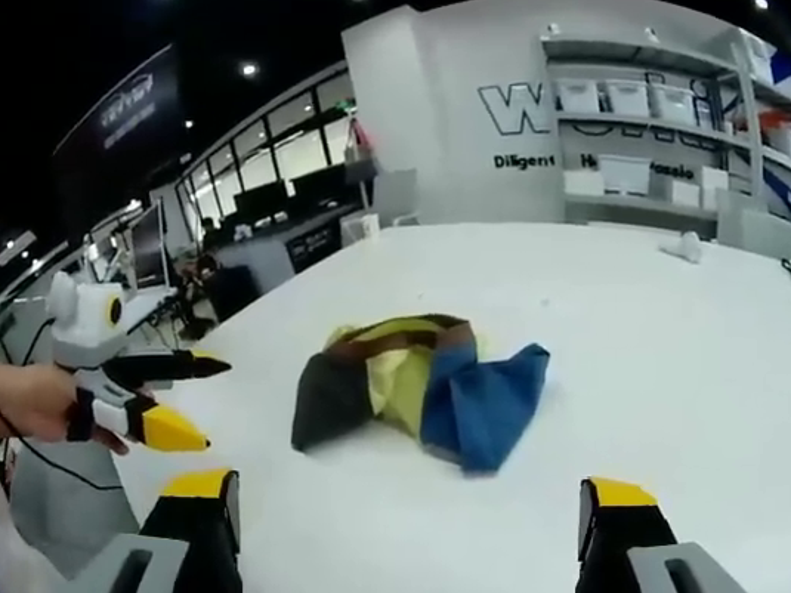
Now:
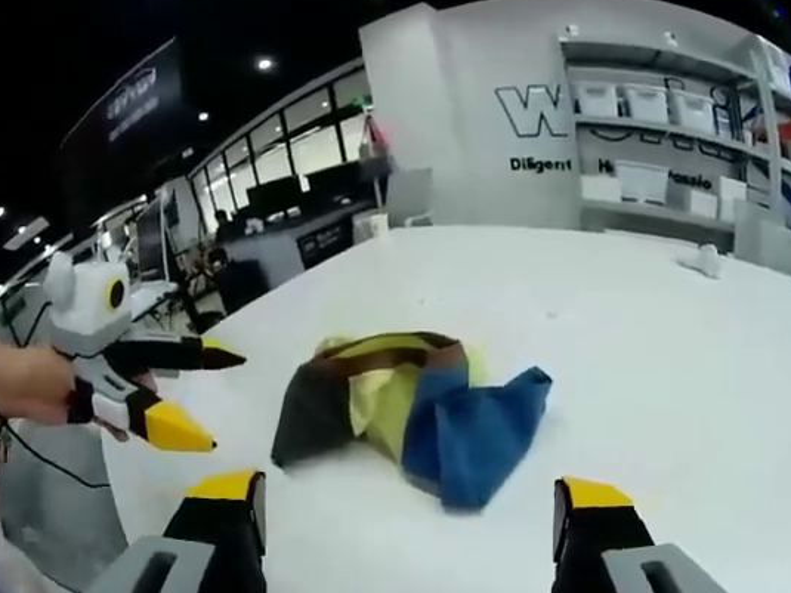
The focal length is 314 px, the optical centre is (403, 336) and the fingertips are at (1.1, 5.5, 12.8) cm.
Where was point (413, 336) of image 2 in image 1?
[422, 319]
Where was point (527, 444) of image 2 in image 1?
[531, 412]
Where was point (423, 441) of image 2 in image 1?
[438, 414]
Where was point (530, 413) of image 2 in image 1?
[532, 383]
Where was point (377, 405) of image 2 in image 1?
[394, 384]
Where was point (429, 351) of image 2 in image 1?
[438, 332]
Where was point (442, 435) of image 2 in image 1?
[458, 407]
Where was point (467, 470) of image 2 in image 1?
[481, 438]
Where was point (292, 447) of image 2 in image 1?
[312, 431]
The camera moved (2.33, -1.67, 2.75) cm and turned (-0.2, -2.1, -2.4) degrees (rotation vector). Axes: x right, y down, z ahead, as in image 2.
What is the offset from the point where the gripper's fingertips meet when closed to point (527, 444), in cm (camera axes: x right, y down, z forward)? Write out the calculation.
In image 1: (531, 412)
Lens distortion: too large to triangulate
Depth ~ 25.7 cm
Right of the camera ~ 11.2 cm
Down from the camera ~ 9.7 cm
Offset = (right, down, depth) - fingertips = (11.2, 9.7, 25.7) - (1.1, 5.5, 12.8) = (10.1, 4.2, 12.9) cm
Between the fingers? no
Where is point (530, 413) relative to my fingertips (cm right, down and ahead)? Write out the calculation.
In image 1: (532, 383)
Lens distortion: small
Without the rotation = (532, 383) rotated by (0.2, 2.1, 2.4) degrees = (543, 388)
Shift in y = 388 - 413 = -25 px
Pixels from centre = 388 - 336 = 52 px
Depth = (focal length * move down - pixels from centre * move ahead) / shift = (314 * (-1.67) - 52 * 2.75) / (-25) = (-524.38 - 143) / (-25) = -667.38 / (-25) = 26.7 cm
Right of the camera ~ 11.6 cm
Down from the camera ~ 7.0 cm
Offset = (right, down, depth) - fingertips = (11.6, 7.0, 26.7) - (1.1, 5.5, 12.8) = (10.5, 1.5, 13.9) cm
Between the fingers? no
